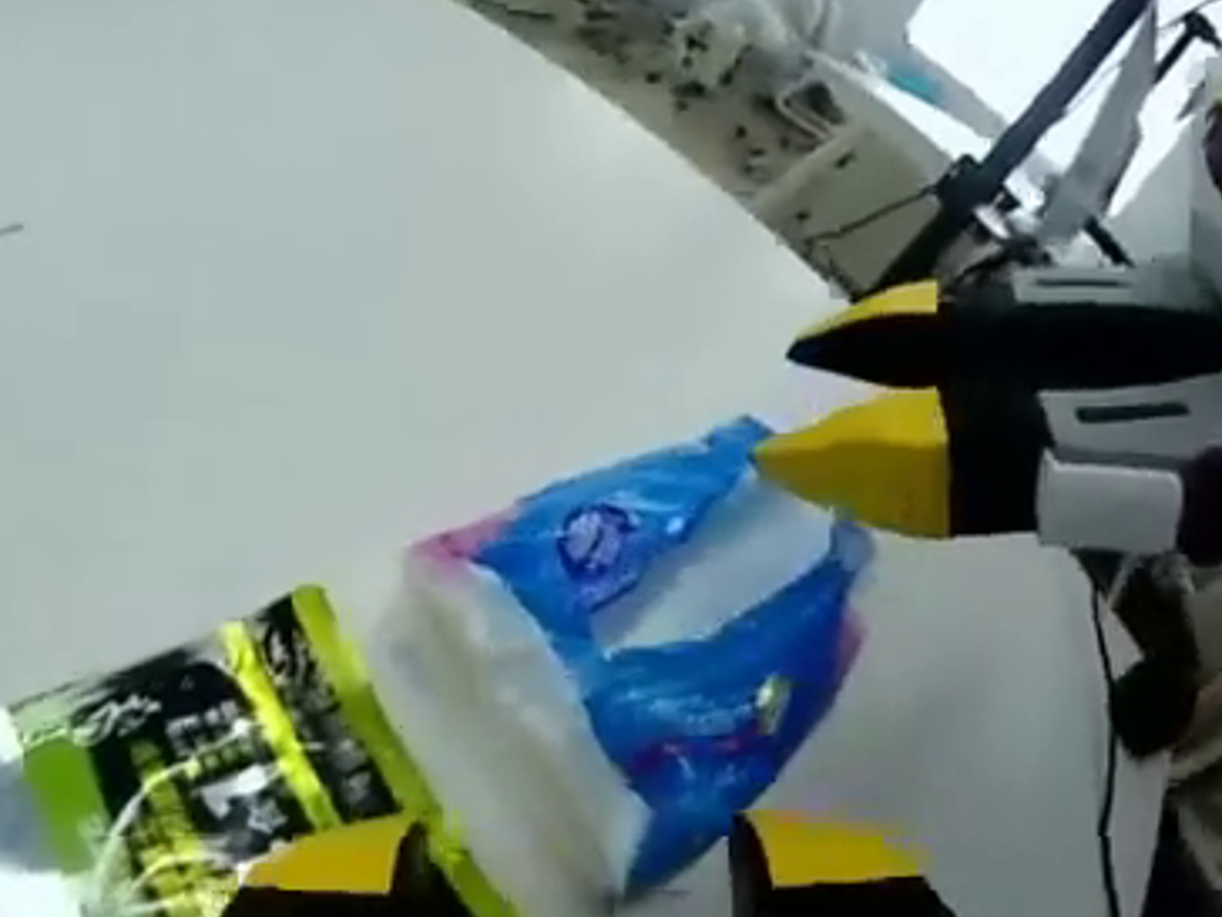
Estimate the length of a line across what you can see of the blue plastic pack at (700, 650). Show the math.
Physical size ≈ 9.1 cm
Edge pixels: (595, 473), (775, 776)
Size in pixels = √((775 − 595)² + (776 − 473)²) = 352 px
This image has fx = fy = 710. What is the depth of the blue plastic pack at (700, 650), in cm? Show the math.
Distance = focal length × physical size / size in pixels = 710 × 9.1 / 352 = 18.4 cm
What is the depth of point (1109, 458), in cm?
11.1
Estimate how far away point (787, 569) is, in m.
0.179
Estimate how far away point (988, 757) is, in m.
0.256
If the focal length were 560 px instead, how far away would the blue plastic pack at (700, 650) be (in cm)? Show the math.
Distance = focal length × physical size / size in pixels = 560 × 9.1 / 352 = 14.5 cm
